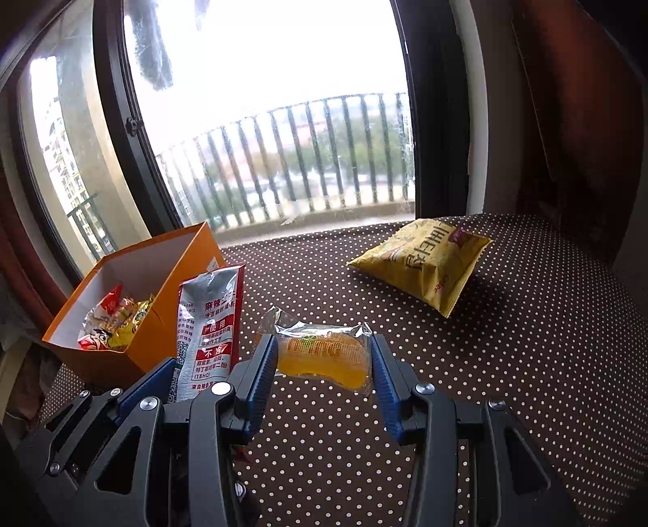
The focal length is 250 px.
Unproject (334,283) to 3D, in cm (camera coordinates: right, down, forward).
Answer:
(1.8, 0.8, 35.2)

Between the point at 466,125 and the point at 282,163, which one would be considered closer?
the point at 466,125

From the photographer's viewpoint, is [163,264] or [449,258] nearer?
[449,258]

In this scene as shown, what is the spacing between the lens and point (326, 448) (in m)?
0.185

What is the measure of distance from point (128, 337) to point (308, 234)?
0.365 meters

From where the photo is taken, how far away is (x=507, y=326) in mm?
233

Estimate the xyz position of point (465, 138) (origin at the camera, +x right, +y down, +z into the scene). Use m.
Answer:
(0.330, -0.320, 0.435)

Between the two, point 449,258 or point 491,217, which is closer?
point 449,258

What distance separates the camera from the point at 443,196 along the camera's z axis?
56.2 centimetres

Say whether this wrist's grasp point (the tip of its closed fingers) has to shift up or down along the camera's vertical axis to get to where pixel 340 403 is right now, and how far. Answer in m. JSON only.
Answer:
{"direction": "down", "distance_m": 0.083}

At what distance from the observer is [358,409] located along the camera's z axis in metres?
0.210

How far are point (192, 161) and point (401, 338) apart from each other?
687 mm

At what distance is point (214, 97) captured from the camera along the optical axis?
0.474m

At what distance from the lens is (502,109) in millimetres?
317

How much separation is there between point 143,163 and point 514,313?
2.892 ft

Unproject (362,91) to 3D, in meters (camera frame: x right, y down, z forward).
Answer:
(0.099, -0.451, 0.476)

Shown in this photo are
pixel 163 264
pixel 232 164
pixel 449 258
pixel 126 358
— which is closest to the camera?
pixel 126 358

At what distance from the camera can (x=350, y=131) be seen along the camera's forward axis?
550mm

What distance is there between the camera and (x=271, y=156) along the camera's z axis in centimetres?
59.6

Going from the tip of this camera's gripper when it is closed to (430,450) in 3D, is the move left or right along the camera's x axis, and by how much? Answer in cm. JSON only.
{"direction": "right", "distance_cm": 2.7}

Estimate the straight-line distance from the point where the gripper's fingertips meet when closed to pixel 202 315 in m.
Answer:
0.079

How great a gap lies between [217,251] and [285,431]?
0.913 feet

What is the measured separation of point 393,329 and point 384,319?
0.019 m

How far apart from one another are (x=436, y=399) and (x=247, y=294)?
336 mm

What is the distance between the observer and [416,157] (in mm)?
539

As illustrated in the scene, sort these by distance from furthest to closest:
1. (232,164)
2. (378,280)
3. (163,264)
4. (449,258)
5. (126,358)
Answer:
(232,164)
(163,264)
(378,280)
(449,258)
(126,358)

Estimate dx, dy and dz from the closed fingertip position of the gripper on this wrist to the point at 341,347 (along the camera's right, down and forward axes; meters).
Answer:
(0.008, -0.006, -0.022)
